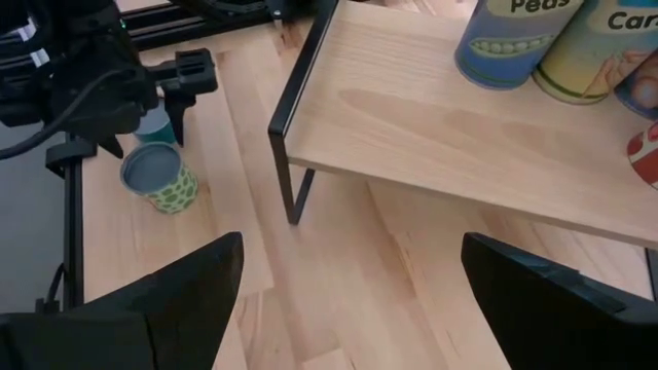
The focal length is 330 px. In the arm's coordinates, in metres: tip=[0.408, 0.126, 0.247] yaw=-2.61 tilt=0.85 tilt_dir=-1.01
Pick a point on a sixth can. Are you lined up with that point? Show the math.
Sixth can: pixel (159, 177)
Going straight down, the gripper lands at: (344, 325)
Offset right in the picture: about -0.200 m
Offset up in the picture: about 0.145 m
Picture right, in the arm's axes = (cos(yaw), sin(yaw)) = (cos(-2.61), sin(-2.61)) = (-0.862, -0.507)
Picture up, in the arm's axes = (-sin(yaw), cos(yaw)) = (0.507, -0.862)
Move = offset right * picture right + offset up * picture up = -0.200 * (-0.862, -0.507) + 0.145 * (0.507, -0.862) = (0.246, -0.024) m
Goal = tip + move = (0.408, 0.126) + (0.246, -0.024) = (0.654, 0.102) m
Distance to move = sqrt(0.246^2 + (-0.024)^2) = 0.247 m
Lined up (within 0.02 m)? 0.247 >= 0.02, so no
